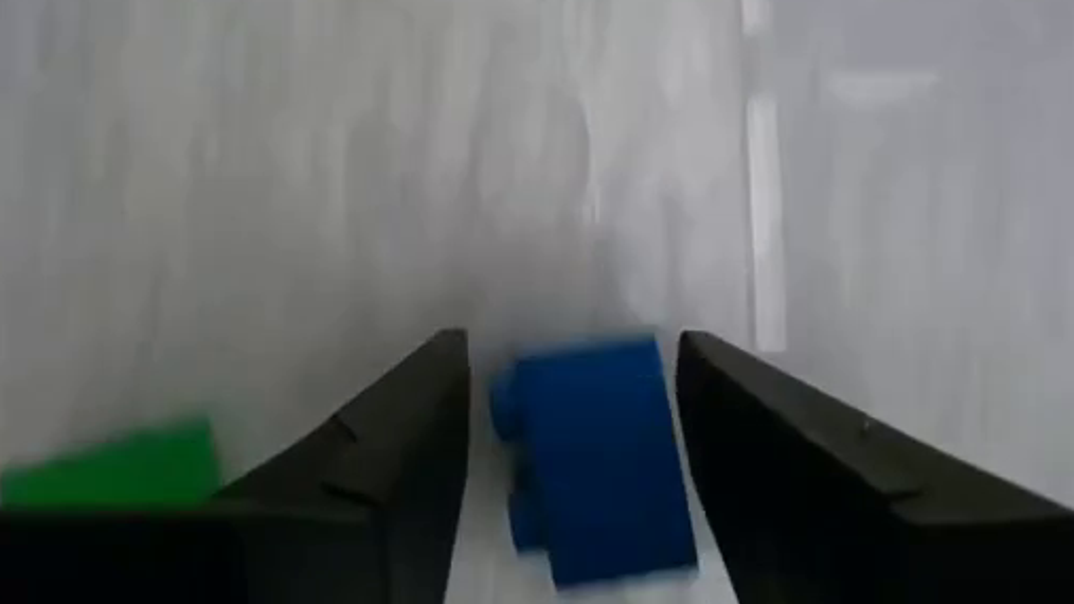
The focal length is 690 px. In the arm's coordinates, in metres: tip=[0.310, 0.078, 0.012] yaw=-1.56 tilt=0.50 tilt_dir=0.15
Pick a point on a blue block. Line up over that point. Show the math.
Blue block: at (592, 460)
Spot straight below the gripper: (569, 364)
Gap right in the picture ~ 0.003 m
Gap up in the picture ~ -0.012 m
Picture right, in the arm's axes = (cos(yaw), sin(yaw)) = (cos(-1.56), sin(-1.56)) = (0.011, -1.000)
Picture up, in the arm's axes = (-sin(yaw), cos(yaw)) = (1.000, 0.011)
Move = gap right * picture right + gap up * picture up = 0.003 * (0.011, -1.000) + (-0.012) * (1.000, 0.011) = (-0.012, -0.003) m
New position = tip + move = (0.310, 0.078) + (-0.012, -0.003) = (0.298, 0.075) m
Length of the move = sqrt((-0.012)**2 + (-0.003)**2) = 0.012 m
Lined up already (within 0.02 m)? 0.012 < 0.02, so yes
